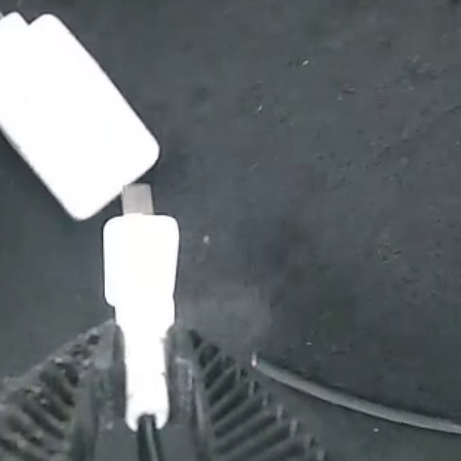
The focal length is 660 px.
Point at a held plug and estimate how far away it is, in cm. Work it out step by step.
Location: (141, 265)
Opposite edges: (114, 307), (175, 307)
Apparent size = 175 - 114 = 61 px
Real size ~ 1.3 cm
Depth = focal length * real size / apparent size = 660 * 1.3 / 61 = 14.1 cm
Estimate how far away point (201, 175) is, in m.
0.204
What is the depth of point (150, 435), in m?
0.121
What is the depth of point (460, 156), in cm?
20.9
